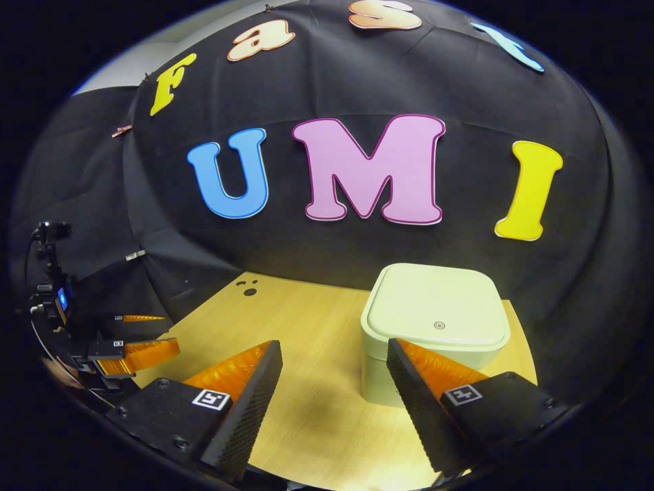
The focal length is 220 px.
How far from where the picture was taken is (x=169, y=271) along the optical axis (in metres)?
0.813

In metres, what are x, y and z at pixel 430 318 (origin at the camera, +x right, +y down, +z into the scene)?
(0.129, 0.102, 0.237)

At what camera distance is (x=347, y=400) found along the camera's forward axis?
337 millimetres

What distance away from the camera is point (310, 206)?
1.889 feet

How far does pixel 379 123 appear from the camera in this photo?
401 mm

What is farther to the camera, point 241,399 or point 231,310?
point 231,310

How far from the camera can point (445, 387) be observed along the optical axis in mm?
70

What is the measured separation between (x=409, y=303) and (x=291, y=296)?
534mm

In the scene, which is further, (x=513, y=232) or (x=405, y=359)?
(x=513, y=232)

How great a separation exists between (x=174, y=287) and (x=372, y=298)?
3.162ft

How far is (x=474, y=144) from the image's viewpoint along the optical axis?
0.344 metres

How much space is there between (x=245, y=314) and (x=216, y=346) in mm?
169

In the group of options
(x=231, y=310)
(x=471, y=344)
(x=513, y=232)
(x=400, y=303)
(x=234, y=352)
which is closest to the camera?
(x=471, y=344)

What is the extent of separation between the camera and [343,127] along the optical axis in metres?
0.428

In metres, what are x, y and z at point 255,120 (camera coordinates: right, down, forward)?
(-0.192, -0.384, 0.479)

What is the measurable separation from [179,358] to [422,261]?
0.764 meters

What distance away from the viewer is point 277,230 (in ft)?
2.199
